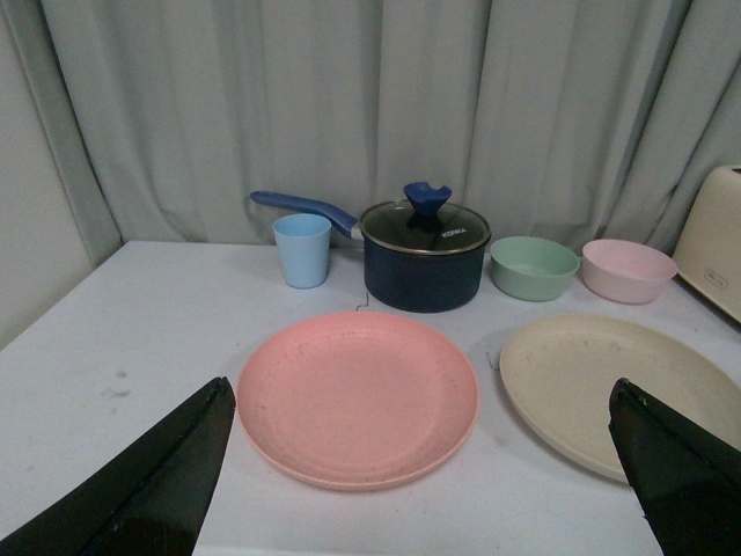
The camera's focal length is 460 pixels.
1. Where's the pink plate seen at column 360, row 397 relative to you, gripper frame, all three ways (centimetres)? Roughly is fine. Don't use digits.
Two centimetres to the left, twenty-five centimetres down, twenty-six centimetres forward.
